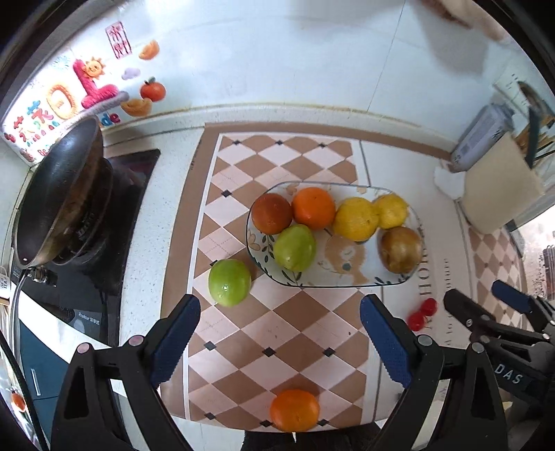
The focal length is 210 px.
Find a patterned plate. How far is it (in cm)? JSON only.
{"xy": [347, 273], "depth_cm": 28.5}
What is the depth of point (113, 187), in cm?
34.8
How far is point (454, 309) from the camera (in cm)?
11.2
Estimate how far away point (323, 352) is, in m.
0.26
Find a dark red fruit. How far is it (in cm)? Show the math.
Position in the image: (271, 213)
Endpoints: (256, 228), (286, 199)
Size in pixels = √((286 - 256)² + (228 - 199)²) = 42 px
Physical size ≈ 5.3 cm
Depth = focal length × physical size / size in pixels = 210 × 5.3 / 42 = 26.5 cm
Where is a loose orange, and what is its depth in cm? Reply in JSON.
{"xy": [295, 409], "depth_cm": 19.3}
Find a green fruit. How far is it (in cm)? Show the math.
Position in the image: (295, 246)
Endpoints: (285, 269), (306, 225)
Size in pixels = √((306 - 285)² + (269 - 225)²) = 49 px
Physical size ≈ 6.0 cm
Depth = focal length × physical size / size in pixels = 210 × 6.0 / 49 = 25.7 cm
